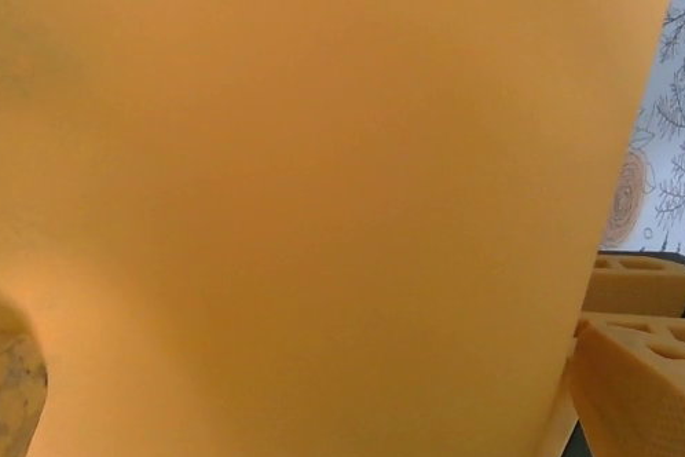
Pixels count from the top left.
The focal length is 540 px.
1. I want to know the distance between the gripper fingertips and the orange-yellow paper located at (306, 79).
roughly 50 millimetres
